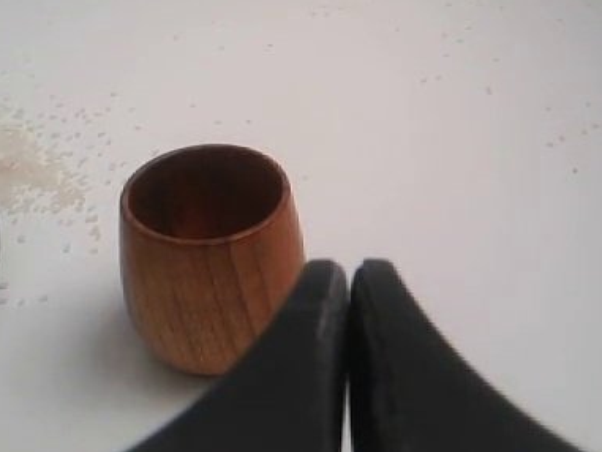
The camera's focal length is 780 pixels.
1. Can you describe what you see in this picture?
A reddish-brown wooden cup stands on a white surface scattered with small grains or crumbs, with dark gripper fingers in the foreground.
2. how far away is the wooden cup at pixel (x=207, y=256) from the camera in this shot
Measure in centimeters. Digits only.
29.1
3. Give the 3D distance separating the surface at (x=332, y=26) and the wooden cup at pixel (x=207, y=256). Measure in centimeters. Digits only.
35.7
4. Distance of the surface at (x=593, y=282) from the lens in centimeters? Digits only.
37.7
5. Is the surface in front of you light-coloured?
Yes, it is.
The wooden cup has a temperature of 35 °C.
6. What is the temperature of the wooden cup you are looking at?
35 °C
